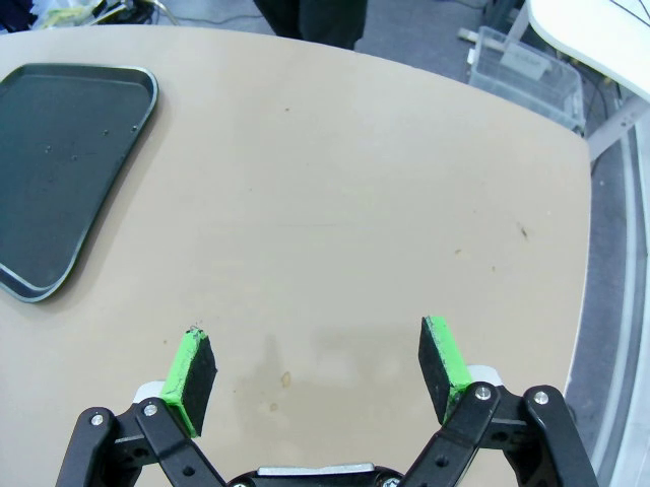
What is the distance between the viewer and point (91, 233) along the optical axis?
0.290 meters

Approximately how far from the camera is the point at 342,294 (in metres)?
0.279

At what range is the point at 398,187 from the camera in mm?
304

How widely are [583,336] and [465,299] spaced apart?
1270 millimetres

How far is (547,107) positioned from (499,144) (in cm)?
145.8

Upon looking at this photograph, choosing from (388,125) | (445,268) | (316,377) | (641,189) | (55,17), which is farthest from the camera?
(641,189)

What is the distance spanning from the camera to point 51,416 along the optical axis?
0.797 ft

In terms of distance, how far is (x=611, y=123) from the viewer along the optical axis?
557 millimetres

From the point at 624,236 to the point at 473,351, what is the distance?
1.593m

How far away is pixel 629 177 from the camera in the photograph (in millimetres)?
1374

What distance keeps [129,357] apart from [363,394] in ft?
0.618

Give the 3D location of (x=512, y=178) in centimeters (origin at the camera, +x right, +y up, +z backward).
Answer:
(17.4, 6.8, -30.9)

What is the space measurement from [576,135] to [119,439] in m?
0.458

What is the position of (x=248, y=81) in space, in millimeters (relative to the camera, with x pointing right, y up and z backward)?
(-77, 169, -336)

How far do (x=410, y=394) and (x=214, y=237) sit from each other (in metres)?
0.197

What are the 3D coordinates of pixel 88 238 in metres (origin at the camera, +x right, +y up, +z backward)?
(-0.217, 0.011, -0.289)

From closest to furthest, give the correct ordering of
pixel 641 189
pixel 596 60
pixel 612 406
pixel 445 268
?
1. pixel 445 268
2. pixel 596 60
3. pixel 612 406
4. pixel 641 189

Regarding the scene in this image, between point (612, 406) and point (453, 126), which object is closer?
point (453, 126)

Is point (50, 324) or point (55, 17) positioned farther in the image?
point (55, 17)

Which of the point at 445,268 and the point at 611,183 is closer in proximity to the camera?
the point at 445,268

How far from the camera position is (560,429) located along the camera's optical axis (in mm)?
71

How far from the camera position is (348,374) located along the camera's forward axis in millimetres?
261

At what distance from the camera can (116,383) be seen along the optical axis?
25.5 cm
